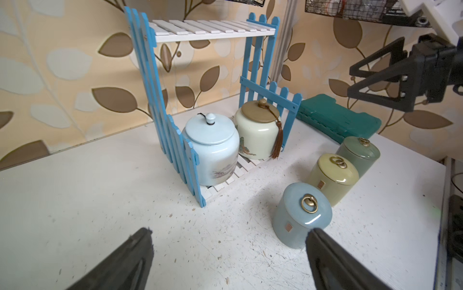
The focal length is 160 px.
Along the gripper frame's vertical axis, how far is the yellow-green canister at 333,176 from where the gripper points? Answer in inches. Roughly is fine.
down: 4 inches
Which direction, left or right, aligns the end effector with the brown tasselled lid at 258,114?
right
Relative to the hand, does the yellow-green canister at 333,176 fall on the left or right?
right
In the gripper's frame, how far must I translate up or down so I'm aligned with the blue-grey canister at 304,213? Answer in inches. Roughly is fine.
down: 5 inches
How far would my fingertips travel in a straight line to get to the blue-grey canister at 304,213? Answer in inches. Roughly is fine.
roughly 8 inches
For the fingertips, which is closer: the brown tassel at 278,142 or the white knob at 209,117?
the white knob
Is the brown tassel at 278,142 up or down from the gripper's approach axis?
down
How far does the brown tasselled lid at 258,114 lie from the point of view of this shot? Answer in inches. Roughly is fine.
roughly 15 inches
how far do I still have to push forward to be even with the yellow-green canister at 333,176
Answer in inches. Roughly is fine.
roughly 8 inches
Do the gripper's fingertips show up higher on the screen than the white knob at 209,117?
no
